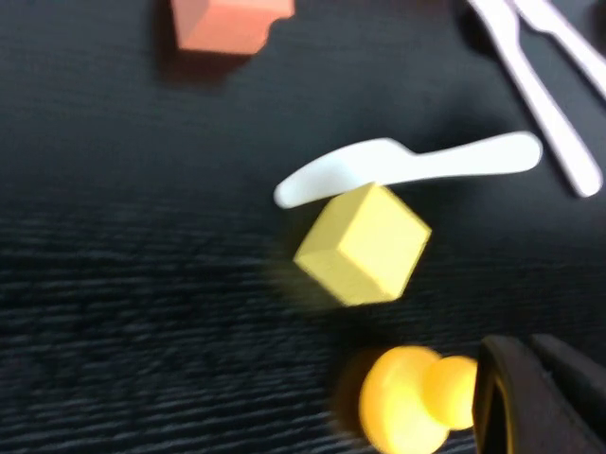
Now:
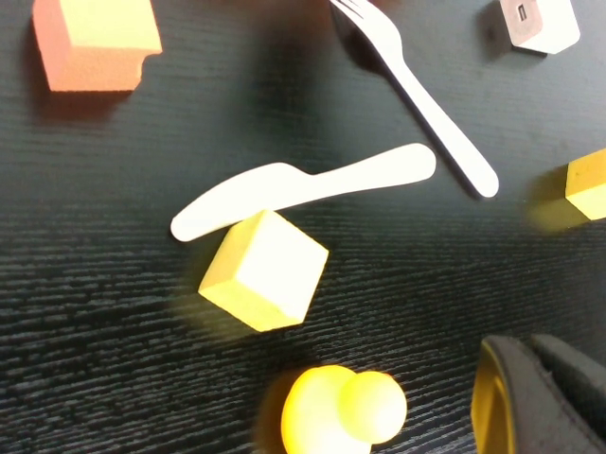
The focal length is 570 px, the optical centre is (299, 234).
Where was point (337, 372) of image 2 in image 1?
[421, 354]
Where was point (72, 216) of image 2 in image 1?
[188, 172]
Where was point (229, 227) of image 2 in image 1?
[330, 198]
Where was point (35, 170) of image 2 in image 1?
[159, 124]
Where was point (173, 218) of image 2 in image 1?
[279, 184]
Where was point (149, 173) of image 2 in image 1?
[260, 138]
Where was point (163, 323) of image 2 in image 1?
[260, 284]
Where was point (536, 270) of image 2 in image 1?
out of view
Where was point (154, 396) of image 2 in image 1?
[246, 354]
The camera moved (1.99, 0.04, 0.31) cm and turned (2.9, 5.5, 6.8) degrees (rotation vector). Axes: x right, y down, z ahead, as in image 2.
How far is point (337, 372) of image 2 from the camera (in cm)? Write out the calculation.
Same point in image 1: (421, 354)
Lens distortion: small
Without the rotation = (421, 354) rotated by (-2.9, -5.5, -6.8) degrees = (381, 370)
Shift in x = 381 − 337 = 44 px
Pixels from centre = 381 − 299 = 82 px
Depth = (focal length × move right − pixels from centre × move ahead) ÷ shift = (570 × 1.99 − 82 × 0.31) ÷ 44 = (1134.3 − 25.42) ÷ 44 = 1108.88 ÷ 44 = 25.2 cm
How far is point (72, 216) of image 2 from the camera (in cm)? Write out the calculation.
Same point in image 1: (188, 172)
Lens distortion: small
Without the rotation = (188, 172) rotated by (-2.9, -5.5, -6.8) degrees = (126, 217)
Shift in x = 126 − 72 = 54 px
Pixels from centre = 126 − 299 = -173 px
Depth = (focal length × move right − pixels from centre × move ahead) ÷ shift = (570 × 1.99 − (-173) × 0.31) ÷ 54 = (1134.3 − (-53.63)) ÷ 54 = 1187.93 ÷ 54 = 22.0 cm
